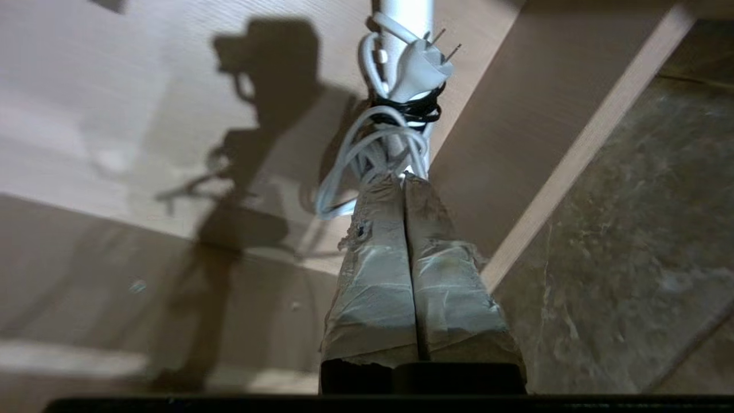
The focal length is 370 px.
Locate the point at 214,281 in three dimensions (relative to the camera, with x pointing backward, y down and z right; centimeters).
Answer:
(-28.4, 5.7, -11.9)

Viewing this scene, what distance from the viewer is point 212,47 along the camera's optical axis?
23.6 cm

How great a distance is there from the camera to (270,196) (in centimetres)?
30.4

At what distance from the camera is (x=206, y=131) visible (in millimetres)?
263

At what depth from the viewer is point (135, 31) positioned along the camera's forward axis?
22.8 centimetres

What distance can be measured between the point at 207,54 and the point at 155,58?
0.03 m

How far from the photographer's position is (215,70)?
24.3 centimetres

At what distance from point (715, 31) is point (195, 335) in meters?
0.36

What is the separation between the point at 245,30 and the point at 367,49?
81 millimetres

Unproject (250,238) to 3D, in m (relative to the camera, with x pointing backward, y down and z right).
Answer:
(-0.319, 0.026, -0.102)

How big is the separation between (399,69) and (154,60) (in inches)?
6.21

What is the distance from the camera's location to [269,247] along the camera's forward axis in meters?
0.33

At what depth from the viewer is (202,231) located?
11.94 inches

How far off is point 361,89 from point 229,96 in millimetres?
94

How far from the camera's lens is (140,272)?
260mm

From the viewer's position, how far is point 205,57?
23.8 centimetres

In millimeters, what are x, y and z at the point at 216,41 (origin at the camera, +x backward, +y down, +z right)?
(-235, -107, -97)

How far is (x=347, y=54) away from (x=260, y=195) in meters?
0.13
